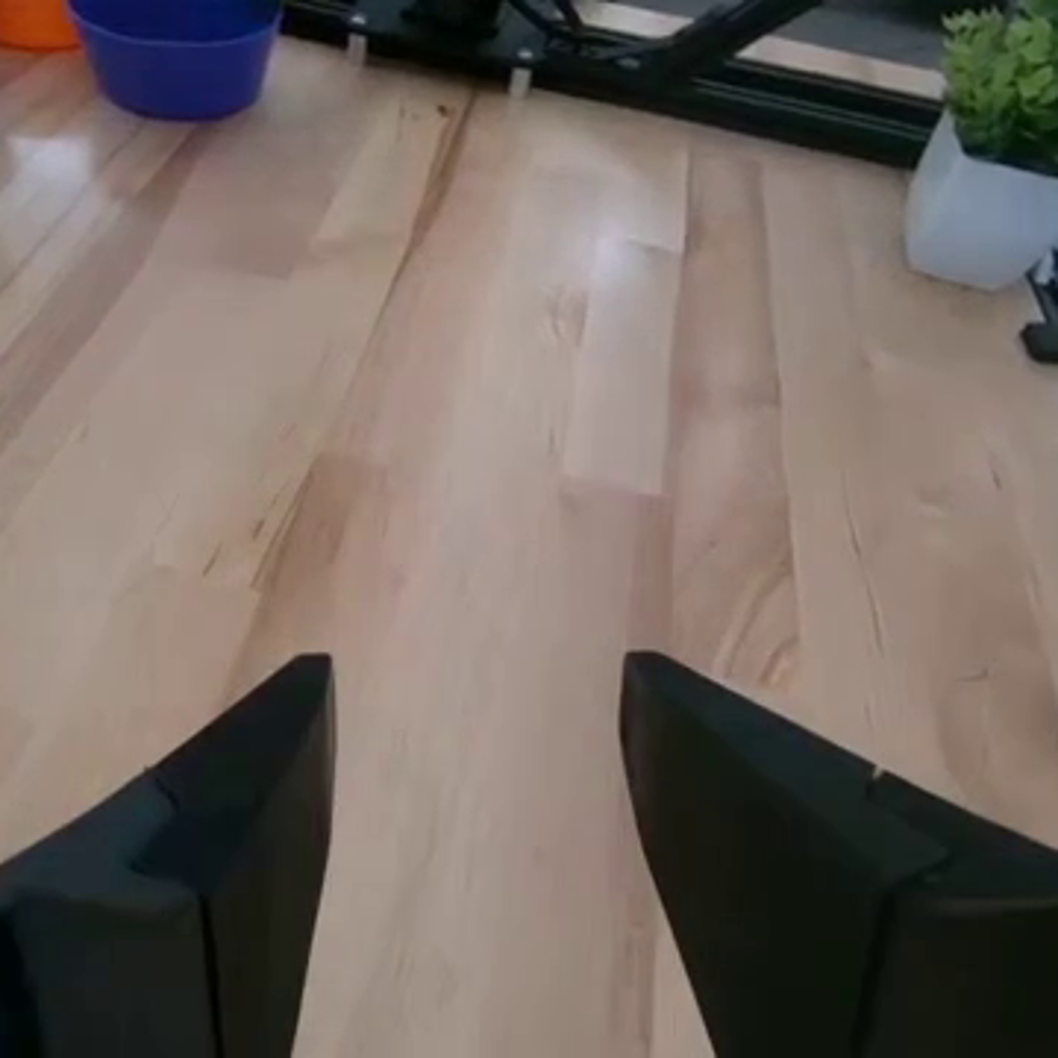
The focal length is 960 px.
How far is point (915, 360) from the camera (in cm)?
47.4
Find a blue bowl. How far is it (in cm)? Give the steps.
Position in the image: (177, 48)
Opposite edges: (92, 60), (268, 60)
Size in the image = 268 - 92 = 176 px
True size ~ 9.7 cm
Depth = focal length * true size / size in the image = 960 * 9.7 / 176 = 52.9 cm
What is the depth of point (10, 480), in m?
0.35
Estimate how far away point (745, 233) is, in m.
0.54
